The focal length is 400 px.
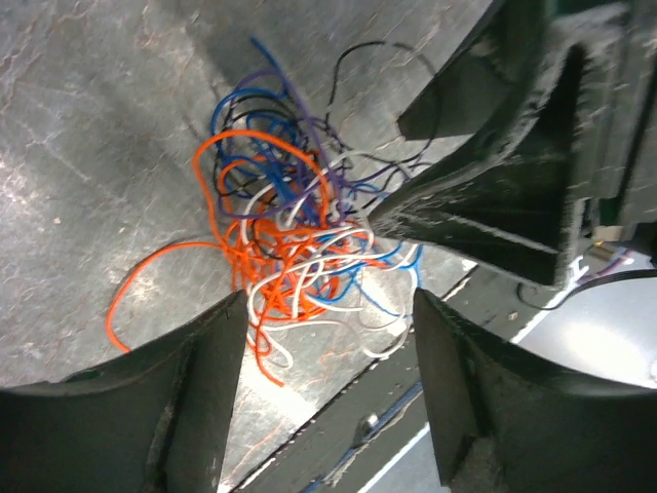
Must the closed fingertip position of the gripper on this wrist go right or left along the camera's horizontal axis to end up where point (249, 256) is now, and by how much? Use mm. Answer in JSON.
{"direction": "left", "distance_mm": 43}

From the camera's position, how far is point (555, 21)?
0.243ft

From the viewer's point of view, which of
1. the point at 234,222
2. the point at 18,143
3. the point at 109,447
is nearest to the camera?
the point at 109,447

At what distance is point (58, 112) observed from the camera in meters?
0.163

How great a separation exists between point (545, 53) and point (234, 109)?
14.9 cm

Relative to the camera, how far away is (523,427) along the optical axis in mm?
66

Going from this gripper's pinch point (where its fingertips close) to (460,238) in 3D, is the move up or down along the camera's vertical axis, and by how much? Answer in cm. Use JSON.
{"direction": "up", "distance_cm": 2.3}

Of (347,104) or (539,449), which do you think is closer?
(539,449)

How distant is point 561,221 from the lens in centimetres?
12.5

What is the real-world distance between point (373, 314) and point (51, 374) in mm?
196

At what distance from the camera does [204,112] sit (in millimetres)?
190

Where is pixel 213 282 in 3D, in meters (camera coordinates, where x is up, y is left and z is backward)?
(-0.020, 0.068, -0.225)

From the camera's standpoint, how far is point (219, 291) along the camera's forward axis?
0.229 metres

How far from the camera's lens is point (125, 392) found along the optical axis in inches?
2.55

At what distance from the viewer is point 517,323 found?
386 mm

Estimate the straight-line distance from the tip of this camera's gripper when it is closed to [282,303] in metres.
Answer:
0.090

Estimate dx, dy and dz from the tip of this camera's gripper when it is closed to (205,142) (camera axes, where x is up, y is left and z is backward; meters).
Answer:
(0.071, 0.061, -0.046)

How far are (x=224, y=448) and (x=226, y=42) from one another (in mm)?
167

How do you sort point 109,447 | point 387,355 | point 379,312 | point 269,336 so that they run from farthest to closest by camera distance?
1. point 387,355
2. point 379,312
3. point 269,336
4. point 109,447

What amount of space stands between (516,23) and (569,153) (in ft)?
0.250

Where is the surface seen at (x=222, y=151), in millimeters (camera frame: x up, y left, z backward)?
(47, 55, -196)

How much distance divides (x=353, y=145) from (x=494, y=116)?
0.130 metres

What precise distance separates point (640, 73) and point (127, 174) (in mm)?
187

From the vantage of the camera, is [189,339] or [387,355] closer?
[189,339]

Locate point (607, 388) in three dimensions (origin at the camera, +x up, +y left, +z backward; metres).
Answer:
(-0.019, -0.037, -0.054)

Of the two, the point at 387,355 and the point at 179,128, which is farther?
the point at 387,355

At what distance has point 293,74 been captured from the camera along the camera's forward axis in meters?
0.203
